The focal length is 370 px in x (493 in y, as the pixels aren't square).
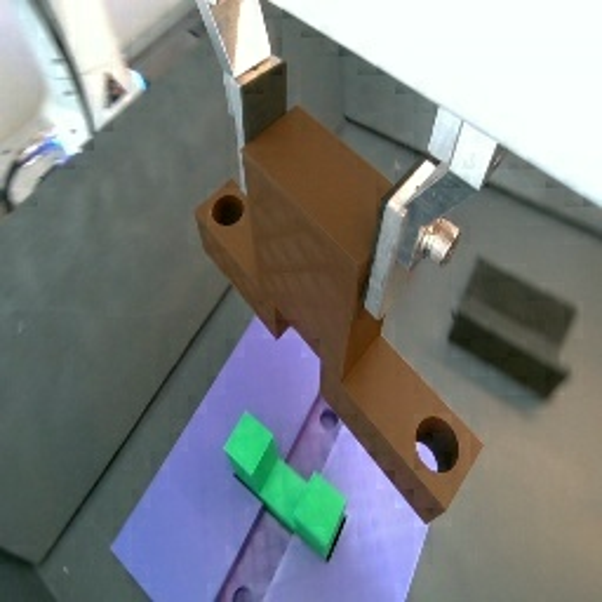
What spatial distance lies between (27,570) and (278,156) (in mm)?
409

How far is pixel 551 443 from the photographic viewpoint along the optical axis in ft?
1.300

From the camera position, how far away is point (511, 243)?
0.520 metres

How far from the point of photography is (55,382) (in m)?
0.375

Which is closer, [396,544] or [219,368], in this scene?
[396,544]

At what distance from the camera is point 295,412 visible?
0.370 m

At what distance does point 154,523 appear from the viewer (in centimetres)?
33.0

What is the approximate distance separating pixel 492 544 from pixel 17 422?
47.3cm

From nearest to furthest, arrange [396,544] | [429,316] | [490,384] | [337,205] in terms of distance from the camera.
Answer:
1. [337,205]
2. [396,544]
3. [490,384]
4. [429,316]

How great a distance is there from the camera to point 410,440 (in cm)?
18.0

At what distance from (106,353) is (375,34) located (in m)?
0.409

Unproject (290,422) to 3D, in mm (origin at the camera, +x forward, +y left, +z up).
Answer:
(366, 4, -88)

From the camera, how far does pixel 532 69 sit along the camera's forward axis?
0.191 feet

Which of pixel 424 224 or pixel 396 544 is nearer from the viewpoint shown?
pixel 424 224

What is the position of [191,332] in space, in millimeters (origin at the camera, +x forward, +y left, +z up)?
(469, 130, -28)

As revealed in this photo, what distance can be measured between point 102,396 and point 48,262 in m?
0.119

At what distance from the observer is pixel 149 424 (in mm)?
430

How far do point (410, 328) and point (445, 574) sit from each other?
0.209m

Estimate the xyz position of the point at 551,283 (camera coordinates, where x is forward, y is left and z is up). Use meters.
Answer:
(0.486, -0.344, 0.020)

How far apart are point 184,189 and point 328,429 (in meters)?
0.282

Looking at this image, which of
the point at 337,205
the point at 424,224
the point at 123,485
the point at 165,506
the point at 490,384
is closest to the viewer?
the point at 424,224

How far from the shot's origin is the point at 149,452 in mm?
415

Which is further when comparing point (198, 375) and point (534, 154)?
point (198, 375)
